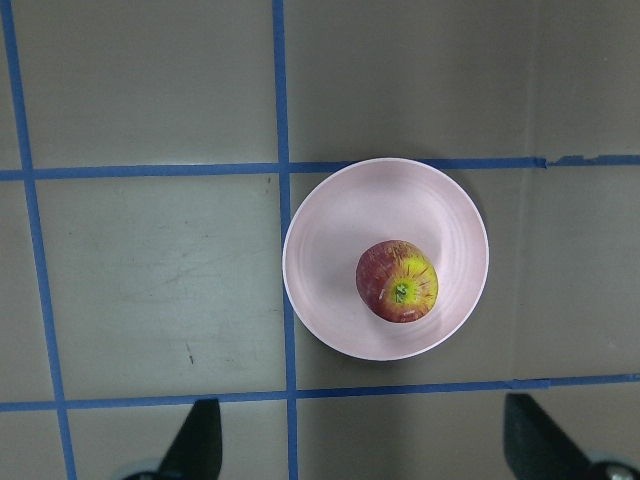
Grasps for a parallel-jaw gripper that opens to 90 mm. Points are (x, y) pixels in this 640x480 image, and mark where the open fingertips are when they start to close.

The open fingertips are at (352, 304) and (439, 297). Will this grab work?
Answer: Yes

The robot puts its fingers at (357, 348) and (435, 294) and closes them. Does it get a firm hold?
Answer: No

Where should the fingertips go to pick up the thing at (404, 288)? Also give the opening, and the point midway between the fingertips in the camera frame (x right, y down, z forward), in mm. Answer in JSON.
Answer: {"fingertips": [[355, 306], [435, 251]], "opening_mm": 90, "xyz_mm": [66, 38, 431]}

